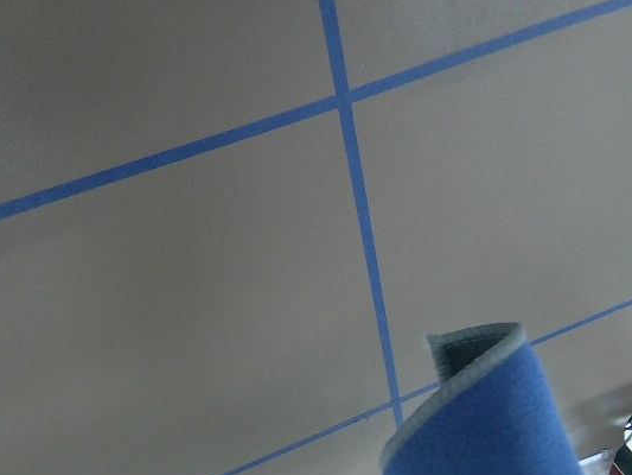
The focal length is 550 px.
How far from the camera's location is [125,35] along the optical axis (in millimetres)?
324

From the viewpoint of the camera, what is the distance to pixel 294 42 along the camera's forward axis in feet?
1.173

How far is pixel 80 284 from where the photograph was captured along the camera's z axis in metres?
0.412

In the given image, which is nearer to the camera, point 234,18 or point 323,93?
point 234,18

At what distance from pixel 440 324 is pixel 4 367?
403 mm

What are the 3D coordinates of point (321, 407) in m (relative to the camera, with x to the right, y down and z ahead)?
(0.007, 0.187, 0.602)

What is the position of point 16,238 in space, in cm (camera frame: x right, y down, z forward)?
(-19.9, 0.0, 37.5)

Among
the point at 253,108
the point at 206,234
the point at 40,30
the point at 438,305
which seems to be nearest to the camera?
the point at 40,30

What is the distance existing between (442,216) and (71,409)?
36.5cm

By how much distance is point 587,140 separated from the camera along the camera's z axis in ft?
1.617

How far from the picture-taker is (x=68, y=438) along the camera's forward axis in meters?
0.502

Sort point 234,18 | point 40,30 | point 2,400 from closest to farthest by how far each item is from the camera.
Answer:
point 40,30 → point 234,18 → point 2,400

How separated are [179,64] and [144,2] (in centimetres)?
4.0

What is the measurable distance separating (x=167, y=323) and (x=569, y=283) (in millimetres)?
440

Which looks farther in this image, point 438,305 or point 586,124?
point 438,305

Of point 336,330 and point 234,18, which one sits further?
point 336,330

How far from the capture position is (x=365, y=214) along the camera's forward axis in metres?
0.461

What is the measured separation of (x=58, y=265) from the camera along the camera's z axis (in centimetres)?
39.7

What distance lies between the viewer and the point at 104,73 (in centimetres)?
33.3

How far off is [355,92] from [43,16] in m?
0.196

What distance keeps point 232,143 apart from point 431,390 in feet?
1.360

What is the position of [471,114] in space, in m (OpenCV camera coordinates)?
(0.123, -0.098, 0.436)

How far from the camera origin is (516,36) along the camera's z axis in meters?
0.407
